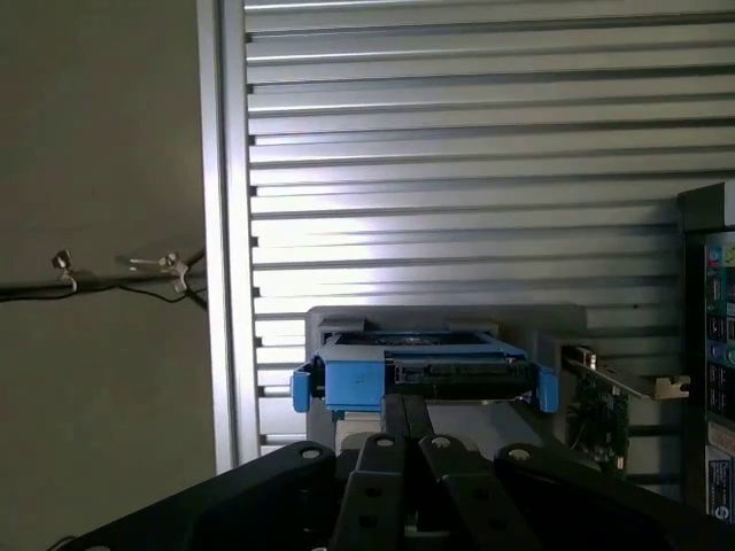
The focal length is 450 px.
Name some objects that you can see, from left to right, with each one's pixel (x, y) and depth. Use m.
- blue hard drive caddy: [351, 371], 0.197 m
- green circuit board card: [598, 413], 0.293 m

